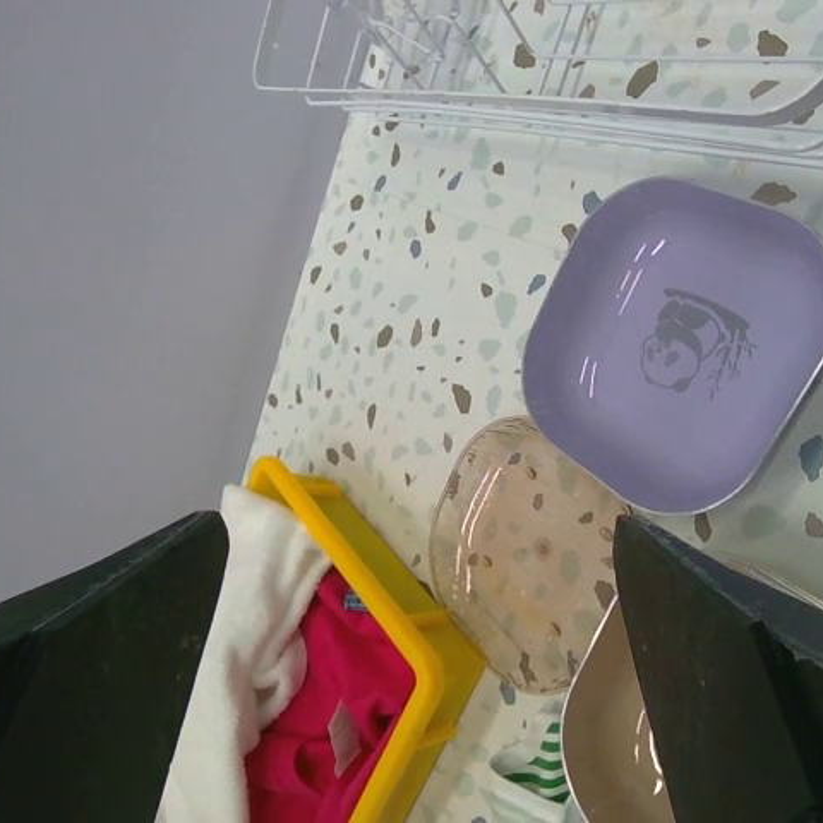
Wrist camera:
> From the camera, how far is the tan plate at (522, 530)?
Estimated at 40.5 cm.
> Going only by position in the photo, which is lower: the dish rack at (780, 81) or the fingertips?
The fingertips are lower in the photo.
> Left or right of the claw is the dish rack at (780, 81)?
The answer is right.
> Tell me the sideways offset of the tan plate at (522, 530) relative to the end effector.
About 5.0 cm to the right, I think.
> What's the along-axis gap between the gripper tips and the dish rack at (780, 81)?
Approx. 24.8 cm.
